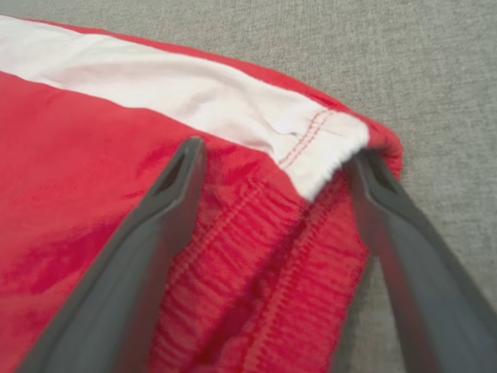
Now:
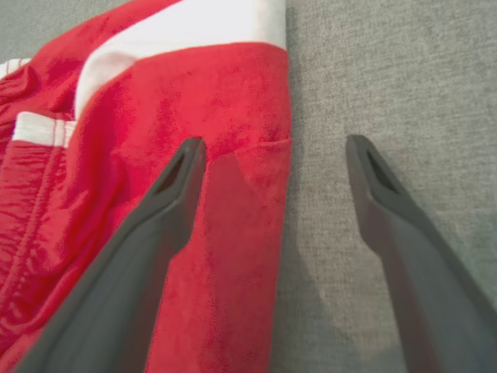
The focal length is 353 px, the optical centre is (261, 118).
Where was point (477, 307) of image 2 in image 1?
on the gripper
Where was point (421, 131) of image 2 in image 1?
hidden
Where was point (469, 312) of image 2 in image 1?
on the gripper
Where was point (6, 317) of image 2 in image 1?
out of view
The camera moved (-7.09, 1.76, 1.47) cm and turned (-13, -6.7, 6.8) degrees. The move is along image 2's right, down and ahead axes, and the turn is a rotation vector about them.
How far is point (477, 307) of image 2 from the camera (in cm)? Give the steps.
Same point in image 1: it moves with the camera, so can't triangulate
Depth by eye ≈ 5.7 cm
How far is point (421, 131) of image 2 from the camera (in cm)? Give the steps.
Same point in image 1: hidden, so can't triangulate
Depth by eye ≈ 10.4 cm
